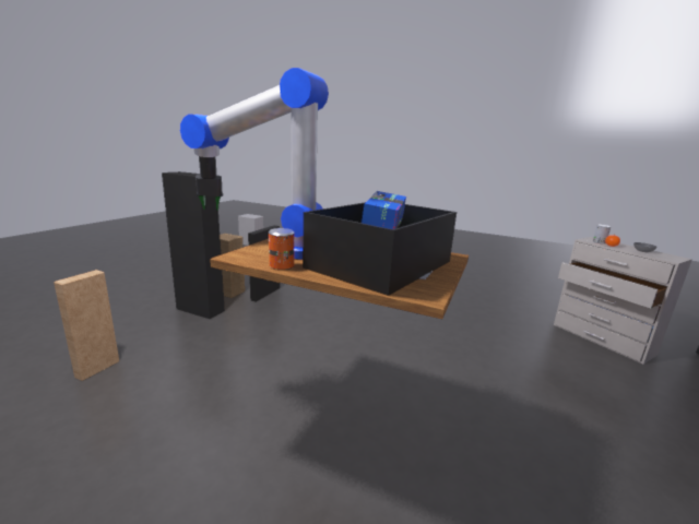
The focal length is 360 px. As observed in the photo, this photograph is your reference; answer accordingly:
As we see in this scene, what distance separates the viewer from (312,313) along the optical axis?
249.3cm

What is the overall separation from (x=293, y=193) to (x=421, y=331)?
152.2 cm

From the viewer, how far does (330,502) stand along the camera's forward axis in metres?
1.187

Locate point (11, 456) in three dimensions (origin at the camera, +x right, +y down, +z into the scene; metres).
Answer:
(-1.216, 0.701, 1.291)

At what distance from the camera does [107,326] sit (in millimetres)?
1767

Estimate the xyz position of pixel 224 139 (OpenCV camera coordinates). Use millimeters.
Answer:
(-410, -403, 1178)

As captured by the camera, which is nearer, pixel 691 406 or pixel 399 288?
pixel 399 288

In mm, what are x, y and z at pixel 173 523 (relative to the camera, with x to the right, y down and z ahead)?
(-540, 800, 1098)

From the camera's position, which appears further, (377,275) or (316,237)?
(316,237)

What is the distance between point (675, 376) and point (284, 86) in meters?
2.490

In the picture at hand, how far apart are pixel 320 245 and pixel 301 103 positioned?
0.403 meters

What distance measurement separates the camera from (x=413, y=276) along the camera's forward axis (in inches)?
39.49

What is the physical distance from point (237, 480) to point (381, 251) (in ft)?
3.220

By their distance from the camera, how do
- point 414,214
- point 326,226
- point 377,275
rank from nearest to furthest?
1. point 377,275
2. point 326,226
3. point 414,214

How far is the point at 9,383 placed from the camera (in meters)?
1.658

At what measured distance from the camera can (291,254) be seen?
41.26 inches

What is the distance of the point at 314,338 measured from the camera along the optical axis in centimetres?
217.4

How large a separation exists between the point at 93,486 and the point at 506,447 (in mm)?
1510

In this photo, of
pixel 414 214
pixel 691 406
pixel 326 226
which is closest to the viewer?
pixel 326 226

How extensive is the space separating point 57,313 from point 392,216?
2.414m

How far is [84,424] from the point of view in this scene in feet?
4.765

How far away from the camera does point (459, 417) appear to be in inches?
62.84

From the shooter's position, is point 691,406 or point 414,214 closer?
point 414,214
